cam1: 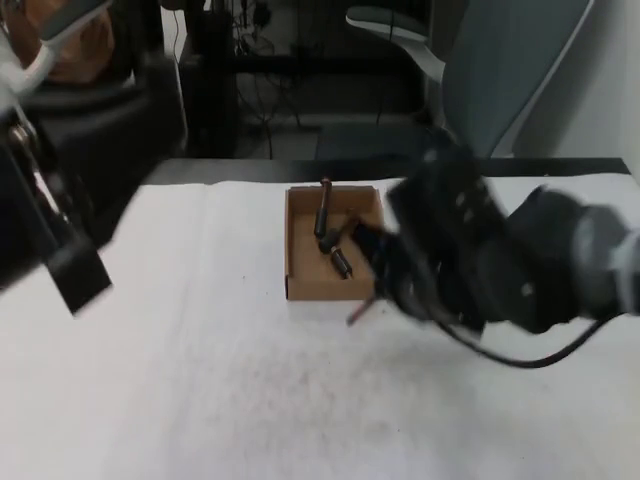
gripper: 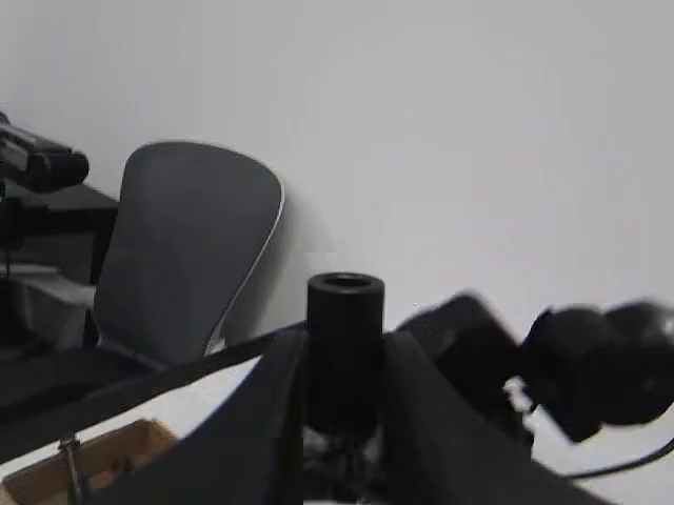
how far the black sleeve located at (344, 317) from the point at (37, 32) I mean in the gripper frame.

71.8 inches.

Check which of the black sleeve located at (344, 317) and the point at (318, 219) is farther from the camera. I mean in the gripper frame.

The point at (318, 219).

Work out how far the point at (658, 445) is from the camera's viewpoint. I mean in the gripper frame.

27.7 inches.

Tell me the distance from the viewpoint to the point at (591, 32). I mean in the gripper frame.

27.5 inches.

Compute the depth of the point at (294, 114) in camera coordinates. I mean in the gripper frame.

40.5 inches.

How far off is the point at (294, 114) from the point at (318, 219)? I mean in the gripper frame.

8.4 inches.

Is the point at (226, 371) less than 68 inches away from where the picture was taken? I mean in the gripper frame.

Yes.

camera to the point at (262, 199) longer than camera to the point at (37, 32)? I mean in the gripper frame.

No.

